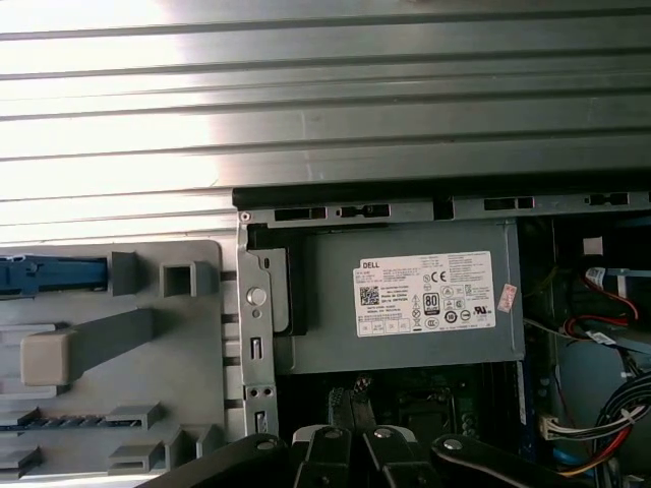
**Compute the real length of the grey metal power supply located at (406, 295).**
4.5 inches

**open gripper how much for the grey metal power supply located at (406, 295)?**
3.0 inches

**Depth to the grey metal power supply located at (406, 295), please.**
8.7 inches

